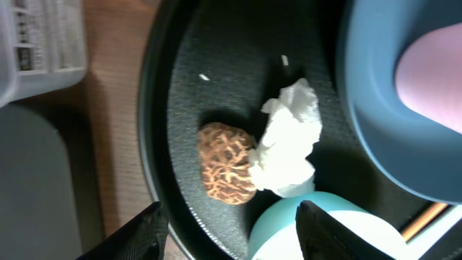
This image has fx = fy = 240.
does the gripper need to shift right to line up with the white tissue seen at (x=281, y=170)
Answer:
yes
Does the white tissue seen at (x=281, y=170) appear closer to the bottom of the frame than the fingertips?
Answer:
No.
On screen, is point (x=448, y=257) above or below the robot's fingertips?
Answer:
Point (x=448, y=257) appears below the robot's fingertips in the image.
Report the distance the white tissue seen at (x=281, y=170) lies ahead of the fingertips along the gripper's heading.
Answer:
About 4.9 cm along the axis.
